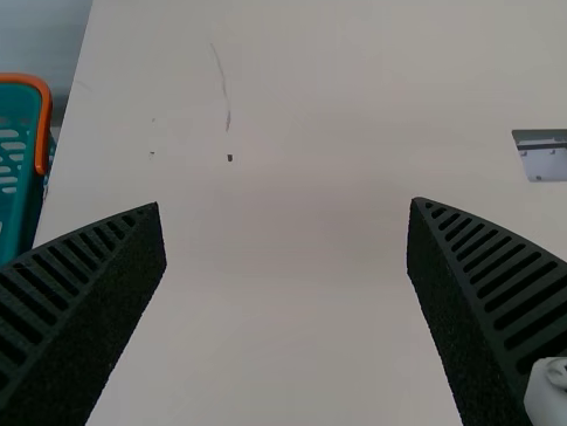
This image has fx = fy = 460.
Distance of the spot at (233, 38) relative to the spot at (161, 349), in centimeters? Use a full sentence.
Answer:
The segment joining the spot at (161, 349) and the spot at (233, 38) has a length of 26.0 cm.
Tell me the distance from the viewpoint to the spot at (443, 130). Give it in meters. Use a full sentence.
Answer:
The z-distance from the camera to the spot at (443, 130) is 0.356 m.
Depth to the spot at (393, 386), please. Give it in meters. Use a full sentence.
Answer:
Along the camera's viewing axis, the spot at (393, 386) is 0.272 m out.
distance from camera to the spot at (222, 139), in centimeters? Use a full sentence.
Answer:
The distance from the camera to the spot at (222, 139) is 34.7 cm.
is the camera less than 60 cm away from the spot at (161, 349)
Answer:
yep
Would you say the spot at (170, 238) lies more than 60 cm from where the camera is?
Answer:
nope
